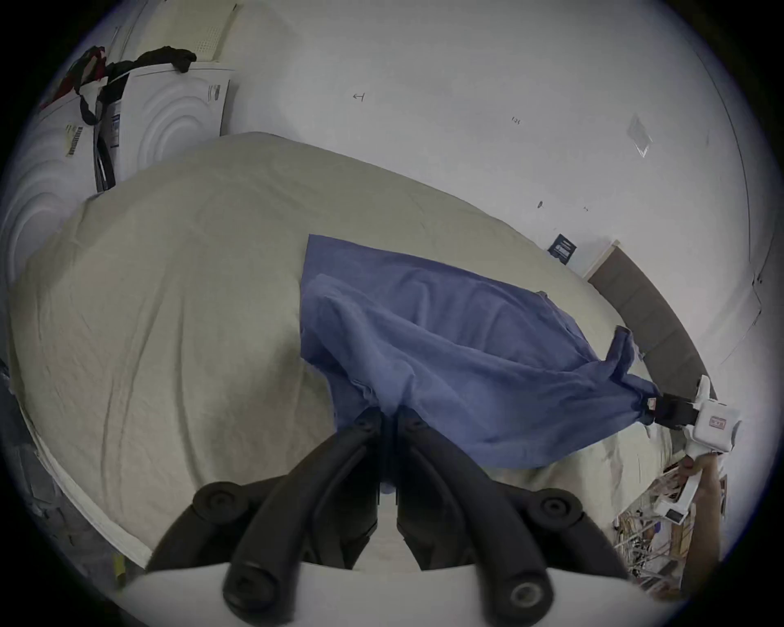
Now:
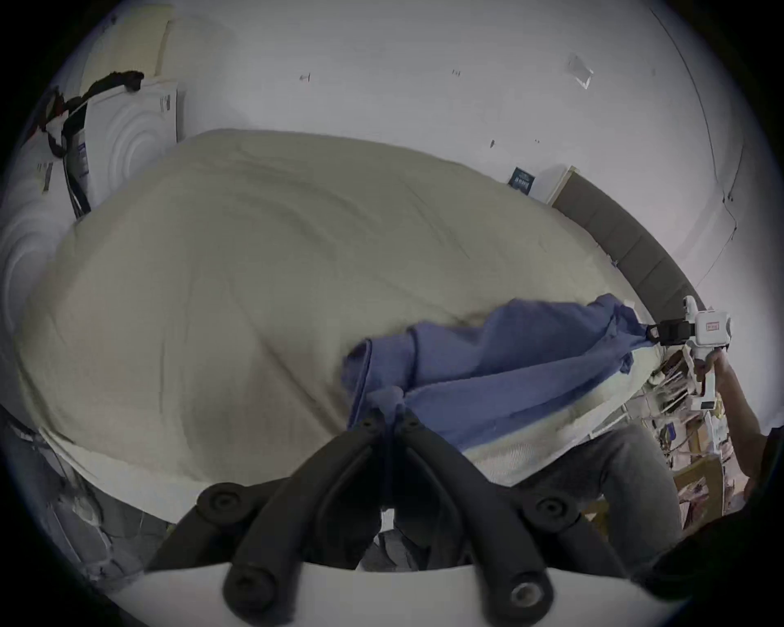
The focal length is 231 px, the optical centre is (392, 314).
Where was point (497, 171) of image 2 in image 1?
[540, 236]
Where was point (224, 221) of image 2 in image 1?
[202, 264]
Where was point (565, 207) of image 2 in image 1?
[601, 284]
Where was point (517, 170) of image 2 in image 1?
[560, 237]
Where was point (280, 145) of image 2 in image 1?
[311, 167]
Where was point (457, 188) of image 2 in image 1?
[494, 255]
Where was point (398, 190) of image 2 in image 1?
[424, 253]
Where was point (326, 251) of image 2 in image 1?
[299, 343]
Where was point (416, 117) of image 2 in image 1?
[466, 163]
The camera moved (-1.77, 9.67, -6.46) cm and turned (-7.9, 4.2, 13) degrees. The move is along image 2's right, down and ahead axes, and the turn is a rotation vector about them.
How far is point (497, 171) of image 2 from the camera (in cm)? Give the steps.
Same point in image 1: (540, 236)
Lens distortion: too large to triangulate
Estimated depth ≈ 109.6 cm
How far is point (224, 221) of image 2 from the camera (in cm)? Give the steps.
Same point in image 1: (202, 264)
Lens distortion: too large to triangulate
Estimated depth ≈ 25.3 cm
